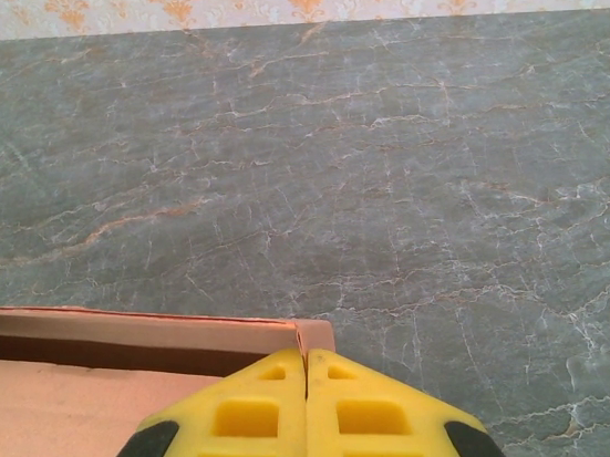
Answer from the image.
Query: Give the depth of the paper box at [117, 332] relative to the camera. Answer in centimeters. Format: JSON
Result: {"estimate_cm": 12}
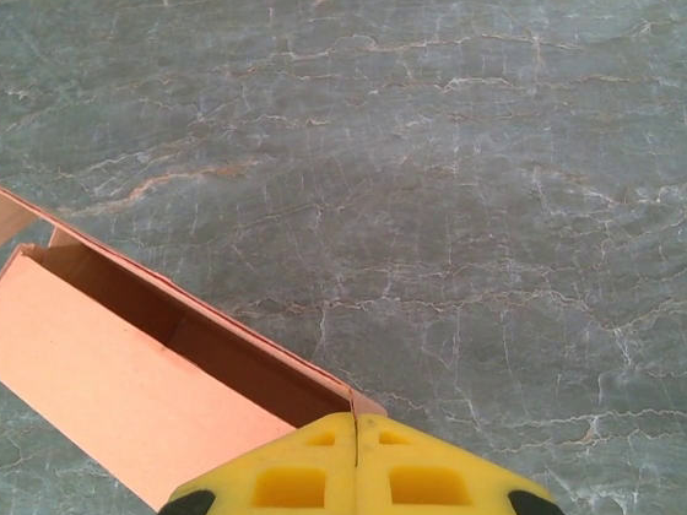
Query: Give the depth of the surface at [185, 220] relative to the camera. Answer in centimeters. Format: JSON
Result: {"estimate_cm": 30}
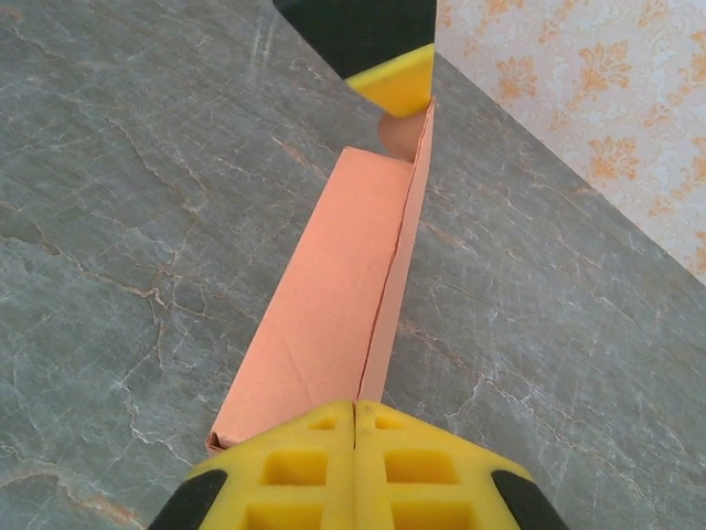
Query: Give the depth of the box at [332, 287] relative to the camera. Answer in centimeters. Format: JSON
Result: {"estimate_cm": 15}
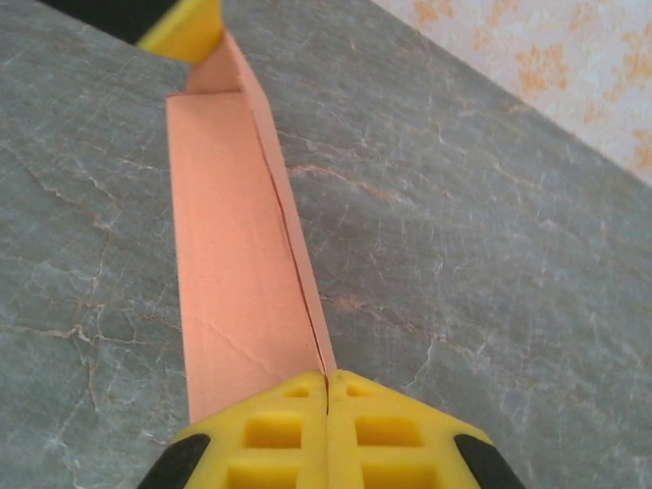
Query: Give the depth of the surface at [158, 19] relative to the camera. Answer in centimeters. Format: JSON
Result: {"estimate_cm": 13}
